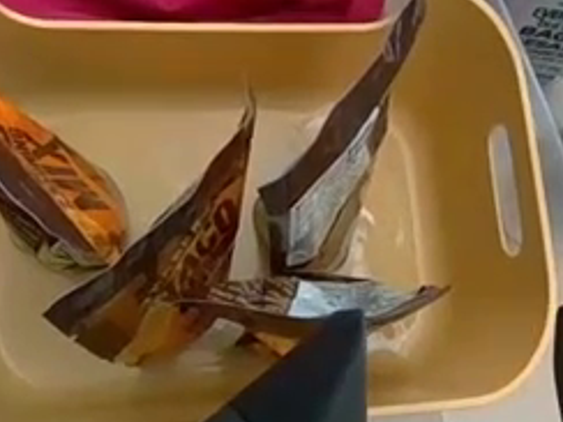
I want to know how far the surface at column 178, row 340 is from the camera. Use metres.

About 0.264 metres

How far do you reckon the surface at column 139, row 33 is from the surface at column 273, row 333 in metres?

About 0.132 metres

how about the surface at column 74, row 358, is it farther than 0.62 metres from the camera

Nope

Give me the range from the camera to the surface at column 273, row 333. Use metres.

About 0.195 metres

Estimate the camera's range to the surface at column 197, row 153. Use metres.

About 0.314 metres

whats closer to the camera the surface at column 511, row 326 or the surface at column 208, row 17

The surface at column 511, row 326

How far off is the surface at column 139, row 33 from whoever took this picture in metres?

About 0.274 metres

